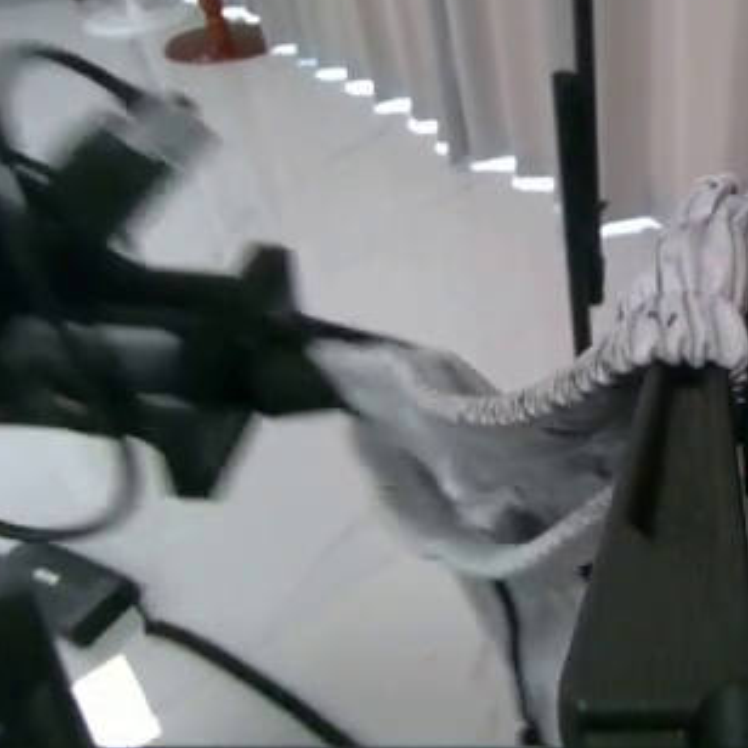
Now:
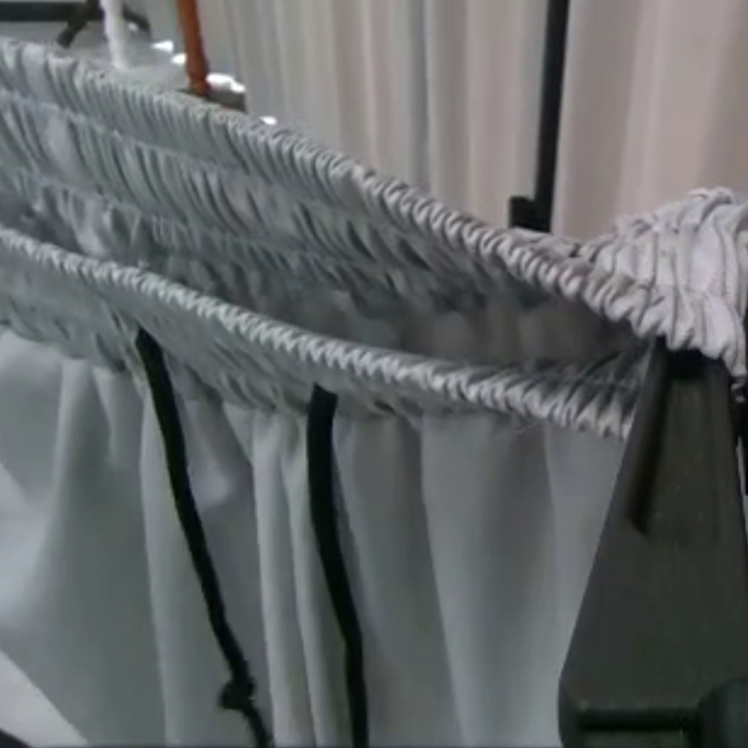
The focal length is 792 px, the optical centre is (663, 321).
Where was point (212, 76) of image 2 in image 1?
[226, 10]
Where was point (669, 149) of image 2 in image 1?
[697, 19]
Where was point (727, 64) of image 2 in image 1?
out of view
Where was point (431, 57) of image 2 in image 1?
out of view
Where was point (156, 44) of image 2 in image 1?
out of view
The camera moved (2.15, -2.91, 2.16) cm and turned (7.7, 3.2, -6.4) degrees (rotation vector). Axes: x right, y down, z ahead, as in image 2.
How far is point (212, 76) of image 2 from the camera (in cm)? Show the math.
Match in image 1: (226, 10)
Lens distortion: small
Without the rotation = (226, 10) rotated by (-7.7, -3.2, 6.4) degrees = (220, 72)
Parallax in x = 220 − 212 = 8 px, too small to triangulate
Depth ≈ 315.7 cm
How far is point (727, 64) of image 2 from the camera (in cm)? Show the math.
Match in image 1: out of view, so can't triangulate
Depth ≈ 141.9 cm
